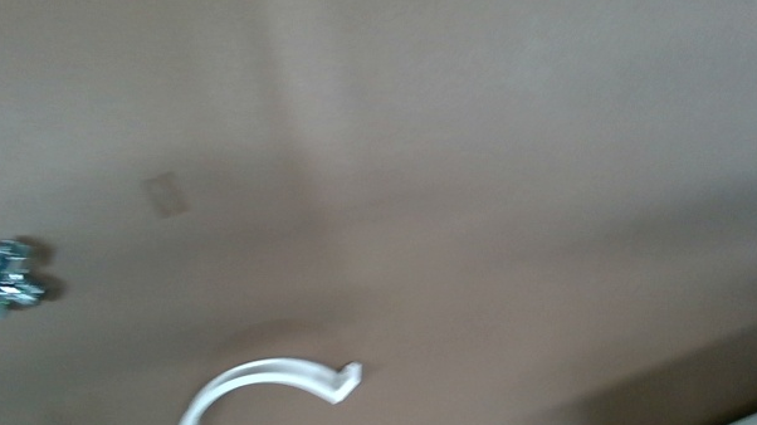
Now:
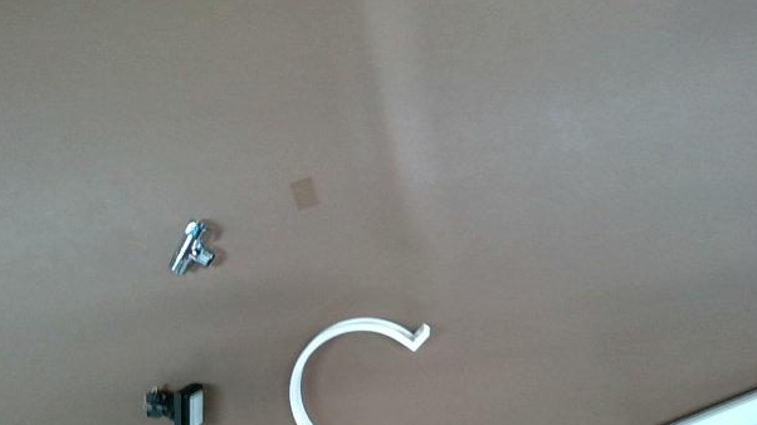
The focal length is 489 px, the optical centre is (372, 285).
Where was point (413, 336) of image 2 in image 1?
[338, 379]
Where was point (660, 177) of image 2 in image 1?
[667, 158]
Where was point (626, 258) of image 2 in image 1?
[615, 266]
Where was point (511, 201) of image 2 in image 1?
[466, 196]
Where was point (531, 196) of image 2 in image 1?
[493, 189]
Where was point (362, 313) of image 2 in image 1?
[269, 352]
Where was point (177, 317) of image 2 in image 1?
[8, 371]
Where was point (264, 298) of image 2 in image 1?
[130, 340]
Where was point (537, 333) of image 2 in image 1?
[499, 363]
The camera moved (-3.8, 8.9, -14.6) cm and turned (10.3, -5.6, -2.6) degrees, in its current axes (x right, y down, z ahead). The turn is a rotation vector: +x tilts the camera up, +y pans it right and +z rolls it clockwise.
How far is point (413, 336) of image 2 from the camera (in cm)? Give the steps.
Same point in image 1: (338, 379)
Lens distortion: small
Without the rotation = (338, 379) rotated by (-10.3, 5.6, 2.6) degrees = (379, 473)
Disparity in y = 473 - 336 = 137 px
Pixels from centre = 473 - 285 = 188 px
Depth = (focal length · move down - pixels from centre · move ahead) / disparity = (489 · 8.9 - 188 · (-14.6)) / 137 = (4352.1 - (-2744.8)) / 137 = 7096.9 / 137 = 51.8 cm
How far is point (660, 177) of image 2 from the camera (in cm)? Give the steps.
Same point in image 1: (667, 158)
Lens distortion: small
Without the rotation = (667, 158) rotated by (-10.3, 5.6, 2.6) degrees = (731, 258)
Disparity in y = 258 - 177 = 81 px
Pixels from centre = 258 - 285 = -27 px
Depth = (focal length · move down - pixels from centre · move ahead) / disparity = (489 · 8.9 - (-27) · (-14.6)) / 81 = (4352.1 - 394.2) / 81 = 3957.9 / 81 = 48.9 cm
